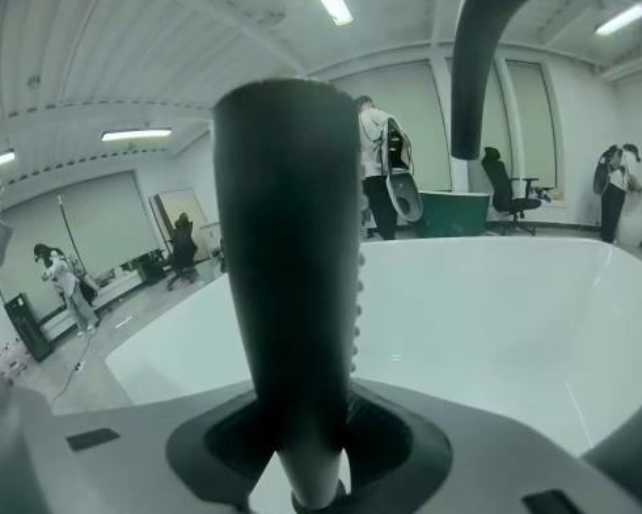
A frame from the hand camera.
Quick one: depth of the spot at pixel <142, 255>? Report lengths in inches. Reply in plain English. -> Measured from the camera, the spot at pixel <142, 255> is 131.4 inches away.
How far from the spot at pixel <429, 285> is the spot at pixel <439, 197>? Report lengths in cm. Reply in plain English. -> The spot at pixel <439, 197> and the spot at pixel <429, 285> sit about 193.0 centimeters from each other.
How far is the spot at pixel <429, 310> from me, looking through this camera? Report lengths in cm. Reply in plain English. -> From where the picture was taken, the spot at pixel <429, 310> is about 58.3 centimeters away.
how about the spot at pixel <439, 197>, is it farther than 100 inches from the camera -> no
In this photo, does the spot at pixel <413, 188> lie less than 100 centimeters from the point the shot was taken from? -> no
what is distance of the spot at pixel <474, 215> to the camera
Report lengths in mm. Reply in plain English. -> From the viewpoint of this photo, the spot at pixel <474, 215> is 2000 millimeters away.
